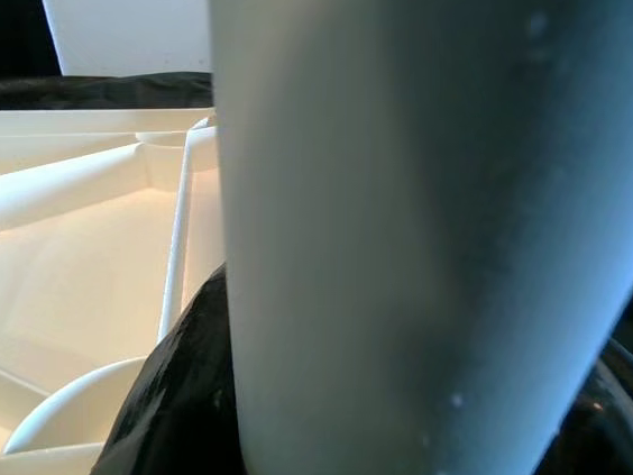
<question>Can you tell how far pixel (222, 372) is from the camera?
Options: 6 centimeters | 1 centimeter | 4 centimeters | 2 centimeters</question>
<answer>6 centimeters</answer>
<question>distance from camera to pixel (304, 148)?
Options: 4 centimeters | 9 centimeters</question>
<answer>4 centimeters</answer>
<question>depth from camera for pixel (335, 140)
Options: 2 centimeters | 4 centimeters</question>
<answer>4 centimeters</answer>
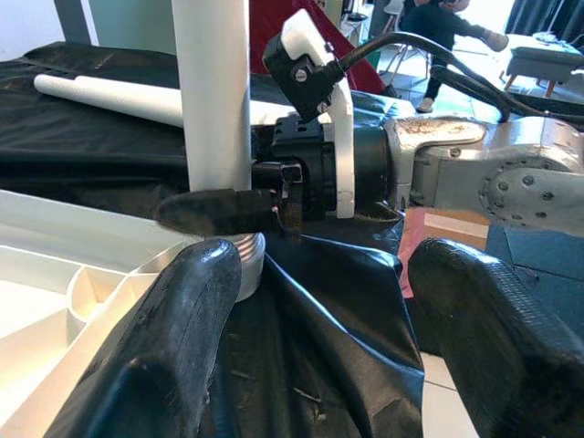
<question>Can you tell how far pixel (568, 130) is from the camera?
Options: 13 centimeters | 8 centimeters | 20 centimeters | 5 centimeters</question>
<answer>20 centimeters</answer>
<question>distance from camera to pixel (304, 99)?
Options: 20 centimeters | 35 centimeters</question>
<answer>20 centimeters</answer>
<question>depth from camera for pixel (361, 337)
Options: 22 centimeters | 12 centimeters</question>
<answer>22 centimeters</answer>
